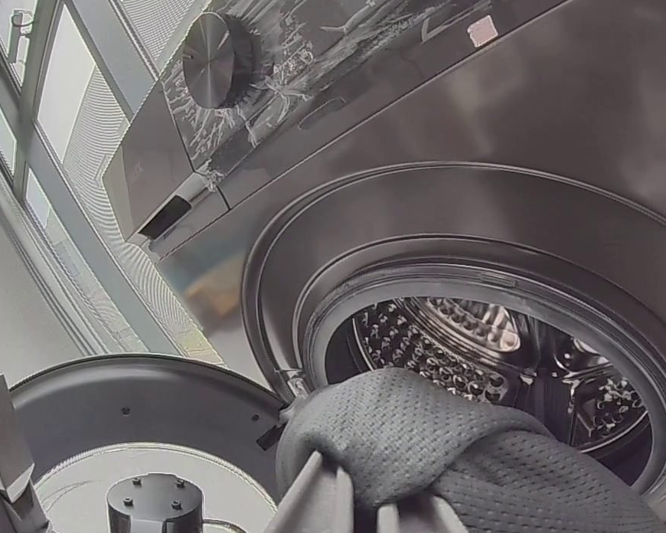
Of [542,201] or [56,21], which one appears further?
[56,21]

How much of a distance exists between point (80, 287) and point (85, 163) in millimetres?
1591

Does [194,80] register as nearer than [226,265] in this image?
Yes

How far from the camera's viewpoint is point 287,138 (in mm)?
234

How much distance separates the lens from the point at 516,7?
0.131 meters

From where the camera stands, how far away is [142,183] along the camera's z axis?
358 mm

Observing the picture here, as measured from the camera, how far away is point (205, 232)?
0.347 metres

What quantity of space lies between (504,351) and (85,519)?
0.608m

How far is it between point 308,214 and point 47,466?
352mm

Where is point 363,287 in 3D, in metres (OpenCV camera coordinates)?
(0.021, 0.015, 0.282)

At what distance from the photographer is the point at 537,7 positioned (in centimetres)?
12.7

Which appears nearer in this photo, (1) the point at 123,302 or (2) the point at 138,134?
(2) the point at 138,134

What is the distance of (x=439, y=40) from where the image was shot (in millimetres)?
155

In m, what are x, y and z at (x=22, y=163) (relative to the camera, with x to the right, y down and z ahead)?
(-2.502, -0.766, 2.664)

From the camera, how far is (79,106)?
5.661ft

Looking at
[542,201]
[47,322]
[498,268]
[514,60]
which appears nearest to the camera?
[514,60]

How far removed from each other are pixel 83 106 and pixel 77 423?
1.929m

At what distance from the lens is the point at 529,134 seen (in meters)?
0.160

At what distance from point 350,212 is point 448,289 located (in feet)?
0.258

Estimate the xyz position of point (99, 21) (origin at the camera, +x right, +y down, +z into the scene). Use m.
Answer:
(-0.860, -0.861, 1.164)

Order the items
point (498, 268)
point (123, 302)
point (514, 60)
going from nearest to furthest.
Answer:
point (514, 60), point (498, 268), point (123, 302)

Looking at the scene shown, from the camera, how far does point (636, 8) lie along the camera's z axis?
107mm

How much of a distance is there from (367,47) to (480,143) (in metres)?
0.071
